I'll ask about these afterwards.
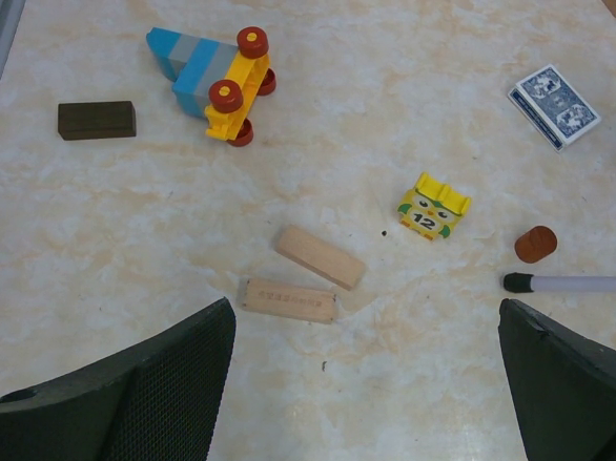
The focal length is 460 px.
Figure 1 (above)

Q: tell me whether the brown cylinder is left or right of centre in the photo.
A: right
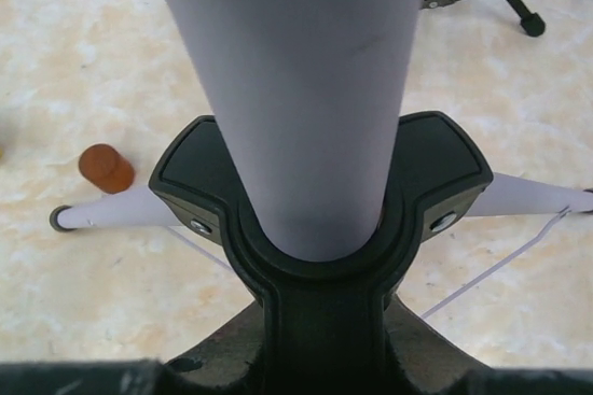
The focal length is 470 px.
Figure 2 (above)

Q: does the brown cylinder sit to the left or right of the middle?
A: left
